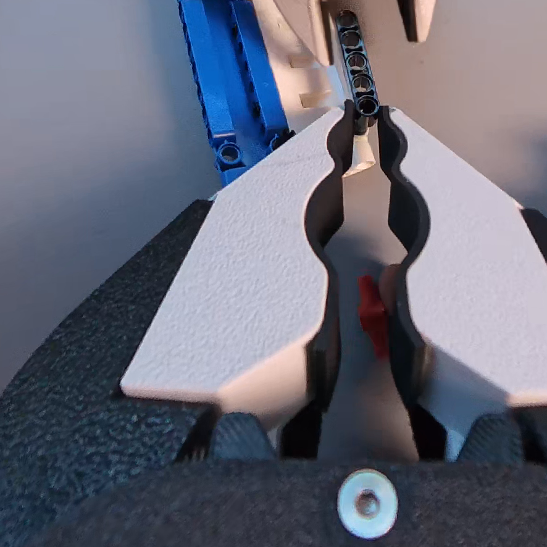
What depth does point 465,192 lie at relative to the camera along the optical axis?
3.62 inches

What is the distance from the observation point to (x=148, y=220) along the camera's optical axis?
6.89 inches

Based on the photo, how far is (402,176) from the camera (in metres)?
0.098

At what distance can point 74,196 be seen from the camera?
7.16 inches

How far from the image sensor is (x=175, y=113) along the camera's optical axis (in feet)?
0.583

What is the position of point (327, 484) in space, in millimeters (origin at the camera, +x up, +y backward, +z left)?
(-21, -57, -6)

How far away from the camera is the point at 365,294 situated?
0.152 m

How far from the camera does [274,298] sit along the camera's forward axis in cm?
8.0

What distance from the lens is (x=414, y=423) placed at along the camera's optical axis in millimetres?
149

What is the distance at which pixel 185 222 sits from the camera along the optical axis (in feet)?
0.314

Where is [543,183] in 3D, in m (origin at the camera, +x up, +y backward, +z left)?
(0.028, -0.146, -0.087)
